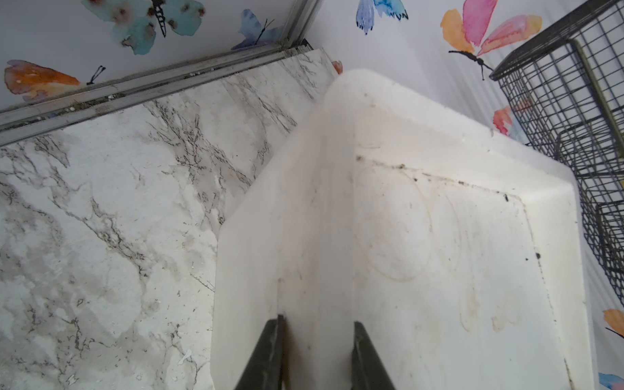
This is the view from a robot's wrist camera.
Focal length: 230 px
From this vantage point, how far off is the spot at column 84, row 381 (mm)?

213

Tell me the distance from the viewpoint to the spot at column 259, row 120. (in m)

0.382

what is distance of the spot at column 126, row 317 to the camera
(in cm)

23.9

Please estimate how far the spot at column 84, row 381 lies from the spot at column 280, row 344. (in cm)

27.7

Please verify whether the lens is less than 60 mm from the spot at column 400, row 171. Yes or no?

No

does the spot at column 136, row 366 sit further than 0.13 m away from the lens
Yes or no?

Yes

